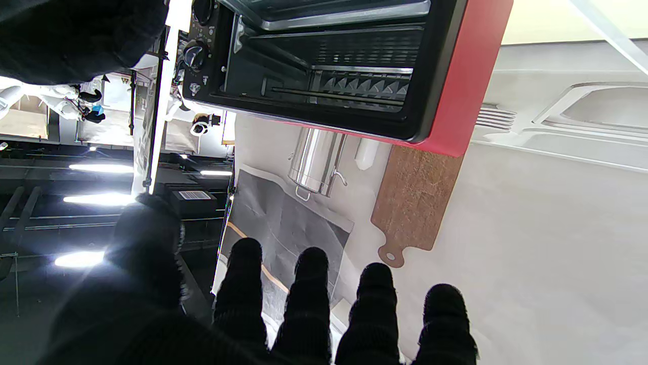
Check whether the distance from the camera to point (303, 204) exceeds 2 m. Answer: No
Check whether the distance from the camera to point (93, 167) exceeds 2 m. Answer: Yes
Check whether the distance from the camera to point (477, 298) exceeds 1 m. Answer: No
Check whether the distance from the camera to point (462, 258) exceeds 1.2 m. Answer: No
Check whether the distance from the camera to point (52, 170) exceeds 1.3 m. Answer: Yes
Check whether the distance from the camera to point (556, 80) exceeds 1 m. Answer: No
